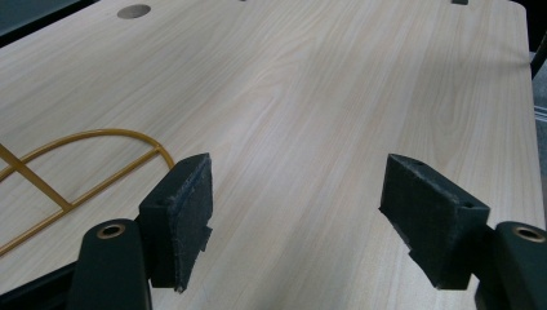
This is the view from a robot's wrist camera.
Can you see whether the point at (468, 203) or the point at (250, 163) is farther from the camera? Answer: The point at (250, 163)
Given the point at (312, 225) and the point at (390, 57), return the one closer to the camera. Answer: The point at (312, 225)
Checking: how far is the point at (483, 57) from my camera right now? Measure in millimeters. No need to be exact. Answer: 322 millimeters
depth of the point at (314, 54)
Measure in millimeters. No need to be exact. Answer: 335 millimeters
